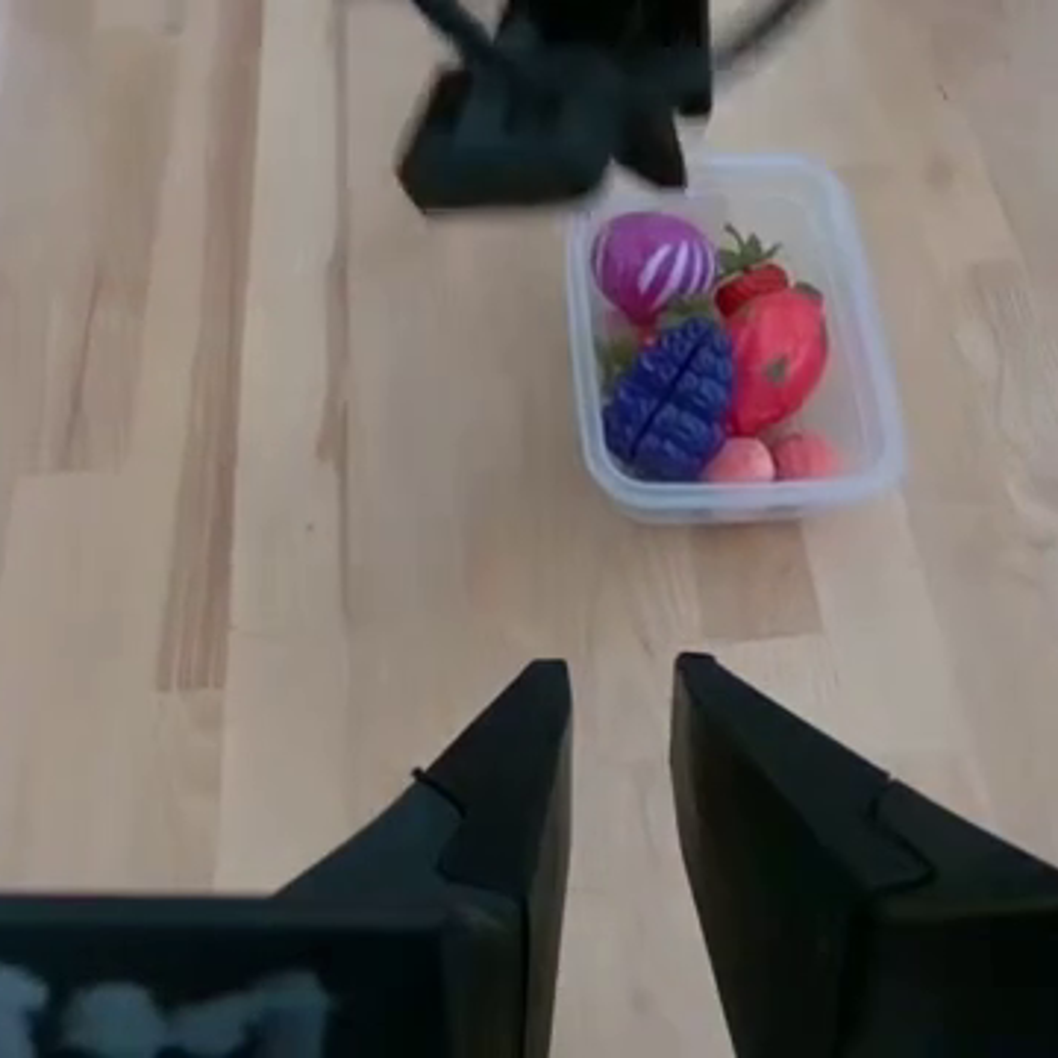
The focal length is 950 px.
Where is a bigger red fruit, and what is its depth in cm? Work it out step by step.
Position in the image: (777, 327)
Opposite edges: (778, 292), (778, 421)
Apparent span = 421 - 292 = 129 px
True span ≈ 5.3 cm
Depth = focal length × true span / apparent span = 950 × 5.3 / 129 = 39.0 cm
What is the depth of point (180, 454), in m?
0.41
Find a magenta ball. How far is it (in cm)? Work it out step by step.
Position in the image: (653, 254)
Opposite edges: (625, 214), (675, 301)
Apparent span = √((675 - 625)² + (301 - 214)²) = 100 px
True span ≈ 4.3 cm
Depth = focal length × true span / apparent span = 950 × 4.3 / 100 = 40.9 cm
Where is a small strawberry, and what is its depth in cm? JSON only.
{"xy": [745, 263], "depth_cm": 41.9}
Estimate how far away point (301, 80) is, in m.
0.51
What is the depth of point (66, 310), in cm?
43.8
